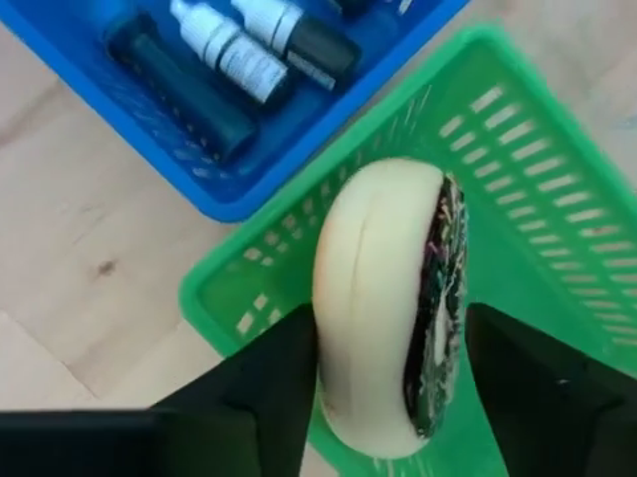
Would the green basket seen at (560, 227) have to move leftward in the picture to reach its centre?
Yes.
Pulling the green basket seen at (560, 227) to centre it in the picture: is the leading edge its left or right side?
Left.
